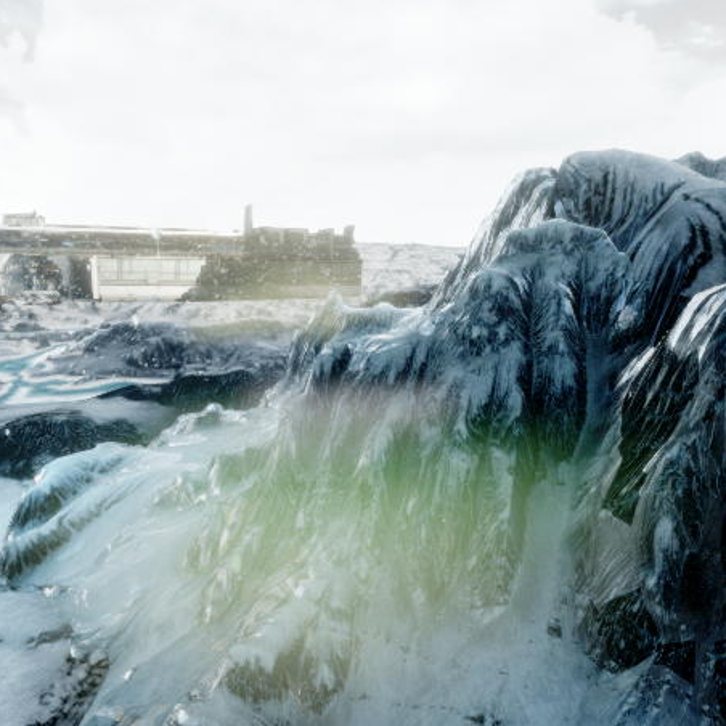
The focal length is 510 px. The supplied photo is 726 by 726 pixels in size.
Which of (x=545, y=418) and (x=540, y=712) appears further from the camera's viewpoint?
(x=545, y=418)

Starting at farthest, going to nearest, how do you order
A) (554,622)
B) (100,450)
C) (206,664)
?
(100,450) → (206,664) → (554,622)

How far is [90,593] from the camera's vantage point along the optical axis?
5.36 m

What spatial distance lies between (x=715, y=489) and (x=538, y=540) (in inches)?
40.4

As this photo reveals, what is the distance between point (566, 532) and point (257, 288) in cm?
3339

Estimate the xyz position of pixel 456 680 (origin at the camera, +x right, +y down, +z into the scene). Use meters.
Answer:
(0.53, 1.85, 3.11)

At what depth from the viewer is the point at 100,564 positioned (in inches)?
229

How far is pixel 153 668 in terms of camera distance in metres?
4.28

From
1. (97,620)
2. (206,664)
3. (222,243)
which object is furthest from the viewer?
(222,243)

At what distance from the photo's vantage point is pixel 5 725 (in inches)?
153

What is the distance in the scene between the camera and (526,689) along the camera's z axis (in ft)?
9.80

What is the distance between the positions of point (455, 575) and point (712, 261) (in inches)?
107

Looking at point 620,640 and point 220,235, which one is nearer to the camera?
point 620,640

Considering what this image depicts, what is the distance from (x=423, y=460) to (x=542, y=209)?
3.61m

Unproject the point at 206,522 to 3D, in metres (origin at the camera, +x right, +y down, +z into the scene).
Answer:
(-1.72, 1.74, 5.45)

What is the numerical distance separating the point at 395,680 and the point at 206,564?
2600 millimetres

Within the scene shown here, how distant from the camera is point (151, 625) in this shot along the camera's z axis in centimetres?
476

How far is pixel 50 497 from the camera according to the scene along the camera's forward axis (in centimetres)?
703

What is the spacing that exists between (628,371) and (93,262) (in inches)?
1326

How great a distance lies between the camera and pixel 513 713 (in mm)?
2914

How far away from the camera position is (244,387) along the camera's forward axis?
1246 centimetres

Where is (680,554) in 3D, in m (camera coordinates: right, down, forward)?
(1.66, 1.02, 2.97)

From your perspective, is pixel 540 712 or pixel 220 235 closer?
pixel 540 712
